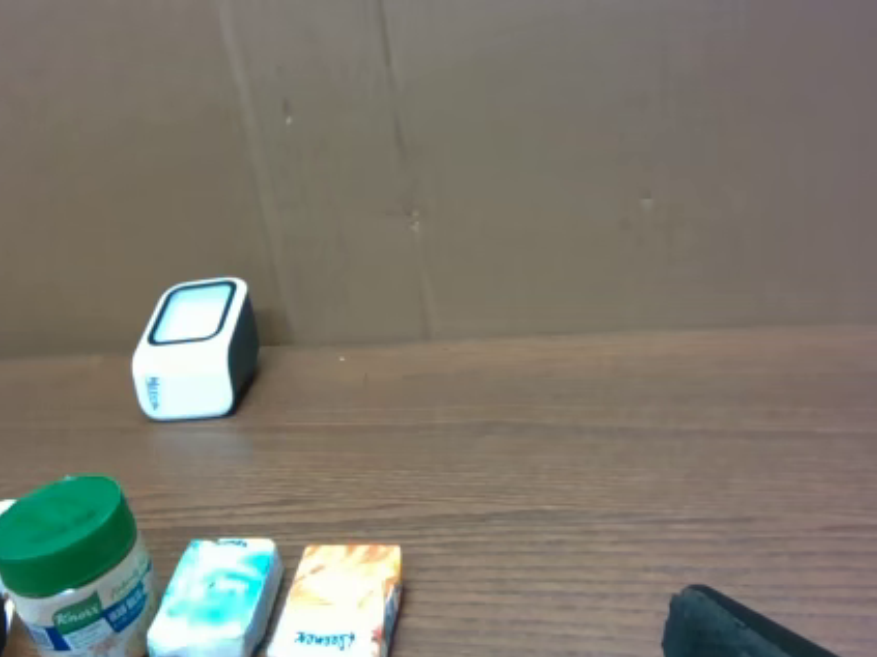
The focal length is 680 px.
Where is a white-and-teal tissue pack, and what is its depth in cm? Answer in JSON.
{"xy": [208, 631], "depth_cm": 32.3}
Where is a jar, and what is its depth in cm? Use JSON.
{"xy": [69, 552], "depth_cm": 30.6}
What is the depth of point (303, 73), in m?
0.58
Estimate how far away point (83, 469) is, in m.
0.55
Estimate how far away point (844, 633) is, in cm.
28.7
